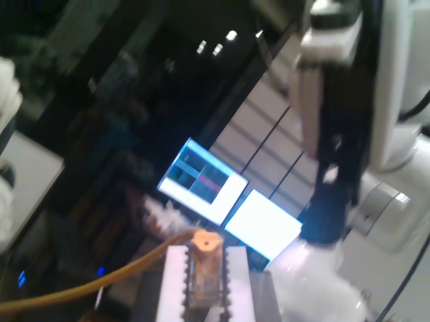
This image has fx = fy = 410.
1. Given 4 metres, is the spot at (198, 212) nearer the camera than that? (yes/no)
Yes
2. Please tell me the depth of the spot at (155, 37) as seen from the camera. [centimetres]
~329 centimetres
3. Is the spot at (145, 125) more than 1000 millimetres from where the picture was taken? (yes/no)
Yes
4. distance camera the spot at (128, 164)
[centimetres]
~281 centimetres
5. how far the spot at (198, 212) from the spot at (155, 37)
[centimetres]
~146 centimetres
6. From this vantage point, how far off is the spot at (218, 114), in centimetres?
~371 centimetres
